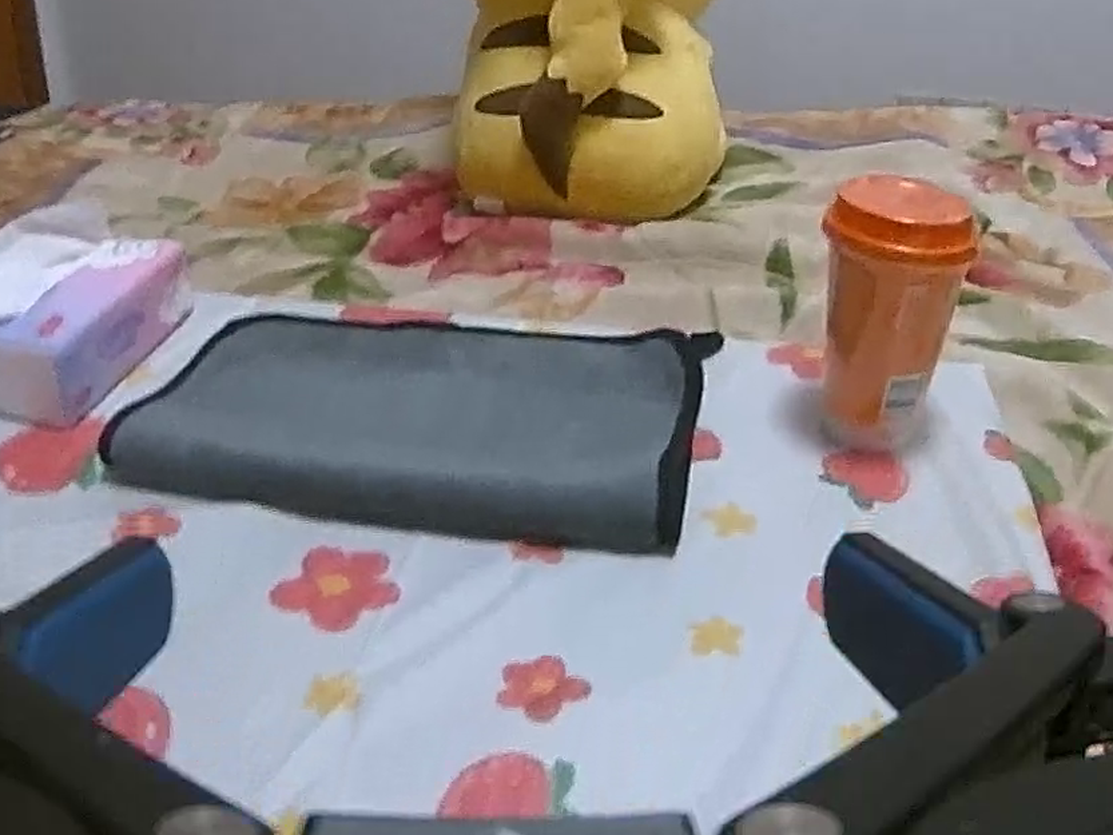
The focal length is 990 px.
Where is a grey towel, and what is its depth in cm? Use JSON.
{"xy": [420, 426], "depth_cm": 51.8}
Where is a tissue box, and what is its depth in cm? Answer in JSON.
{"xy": [42, 366], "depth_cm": 52.4}
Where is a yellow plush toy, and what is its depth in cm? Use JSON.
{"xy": [591, 112], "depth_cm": 79.7}
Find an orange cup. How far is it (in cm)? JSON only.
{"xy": [902, 239], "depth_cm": 45.4}
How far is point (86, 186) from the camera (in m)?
0.942
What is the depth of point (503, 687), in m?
0.374
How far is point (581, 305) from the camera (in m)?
0.715
